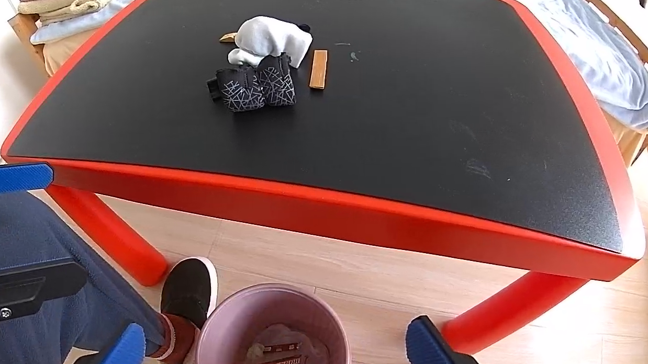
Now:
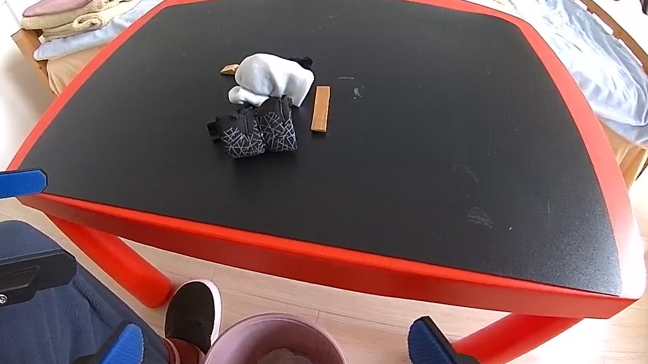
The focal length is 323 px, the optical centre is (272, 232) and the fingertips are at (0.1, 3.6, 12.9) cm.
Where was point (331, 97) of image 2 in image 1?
[328, 59]
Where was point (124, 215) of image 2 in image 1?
[123, 170]
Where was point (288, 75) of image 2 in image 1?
[287, 36]
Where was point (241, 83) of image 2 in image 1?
[241, 45]
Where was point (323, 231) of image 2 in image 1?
[324, 177]
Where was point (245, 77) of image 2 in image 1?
[245, 39]
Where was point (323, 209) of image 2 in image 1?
[323, 157]
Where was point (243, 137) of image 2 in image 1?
[243, 91]
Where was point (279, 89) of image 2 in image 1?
[278, 49]
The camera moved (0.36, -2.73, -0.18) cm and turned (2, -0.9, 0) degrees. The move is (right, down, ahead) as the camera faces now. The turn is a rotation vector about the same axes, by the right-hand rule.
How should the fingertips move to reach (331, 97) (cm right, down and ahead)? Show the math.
Match in image 1: (328, 59)
Lens distortion: too large to triangulate
Depth by eye ≈ 26.8 cm
Right of the camera ≈ 5.3 cm
Down from the camera ≈ -12.2 cm
From the fingertips = (right, down, depth) - fingertips = (5.3, -12.2, 26.8) - (0.1, 3.6, 12.9) = (5.2, -15.8, 13.9) cm
Between the fingers? no
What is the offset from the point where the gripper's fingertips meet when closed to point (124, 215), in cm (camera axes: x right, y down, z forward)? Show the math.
Match in image 1: (123, 170)
Lens distortion: too large to triangulate
Depth by eye ≈ 23.9 cm
Right of the camera ≈ -11.8 cm
Down from the camera ≈ -1.4 cm
From the fingertips = (right, down, depth) - fingertips = (-11.8, -1.4, 23.9) - (0.1, 3.6, 12.9) = (-11.9, -5.0, 11.0) cm
Between the fingers? no
